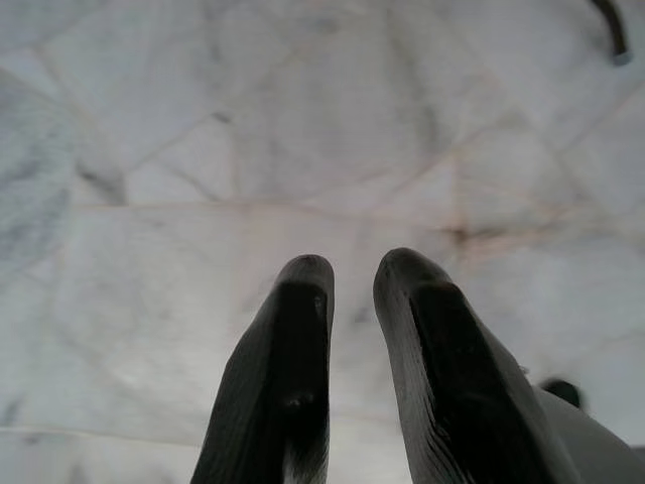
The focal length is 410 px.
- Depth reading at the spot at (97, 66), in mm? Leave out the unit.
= 800
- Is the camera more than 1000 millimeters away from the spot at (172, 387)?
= No.
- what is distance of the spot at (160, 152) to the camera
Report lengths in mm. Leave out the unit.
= 764
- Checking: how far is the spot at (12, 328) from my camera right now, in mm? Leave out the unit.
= 727
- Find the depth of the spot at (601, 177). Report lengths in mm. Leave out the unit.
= 751
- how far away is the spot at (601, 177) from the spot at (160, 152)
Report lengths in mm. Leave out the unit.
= 819
